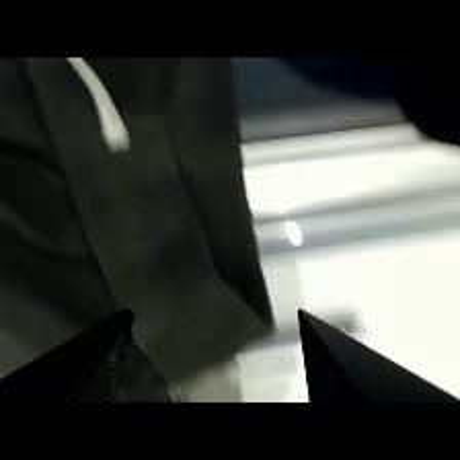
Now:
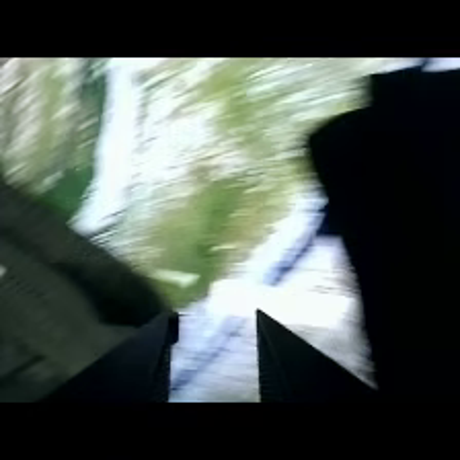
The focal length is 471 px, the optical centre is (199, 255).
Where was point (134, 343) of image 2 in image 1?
on the gripper
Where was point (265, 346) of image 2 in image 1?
on the gripper
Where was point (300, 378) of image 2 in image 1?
on the gripper
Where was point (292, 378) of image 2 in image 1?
on the gripper
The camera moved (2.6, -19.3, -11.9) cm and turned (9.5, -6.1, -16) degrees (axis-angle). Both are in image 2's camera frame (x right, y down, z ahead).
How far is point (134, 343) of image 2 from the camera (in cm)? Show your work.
Same point in image 1: it moves with the camera, so can't triangulate
Depth: about 15.7 cm
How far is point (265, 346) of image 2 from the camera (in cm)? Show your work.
Same point in image 1: it moves with the camera, so can't triangulate
Depth: about 16.9 cm
